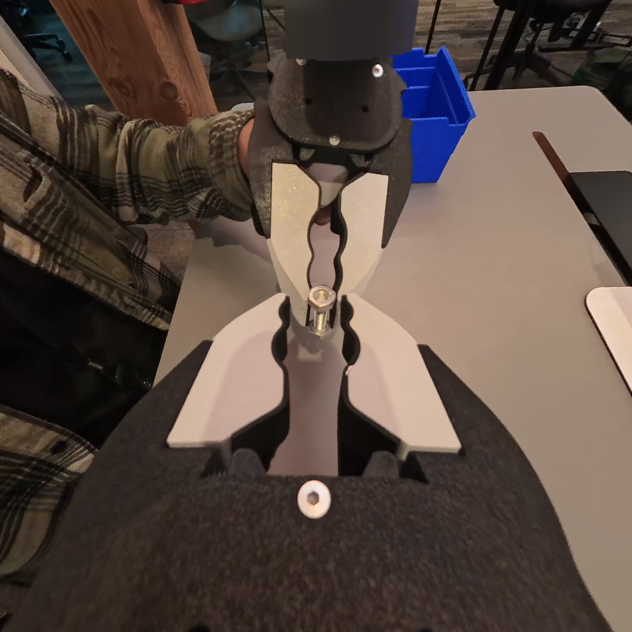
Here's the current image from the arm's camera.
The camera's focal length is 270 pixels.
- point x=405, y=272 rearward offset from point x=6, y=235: 5.9 inches.
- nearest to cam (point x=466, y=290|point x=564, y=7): Point x=466, y=290.
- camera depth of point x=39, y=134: 10.4 inches.
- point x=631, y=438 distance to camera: 10.2 inches.
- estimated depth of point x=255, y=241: 15.7 inches.
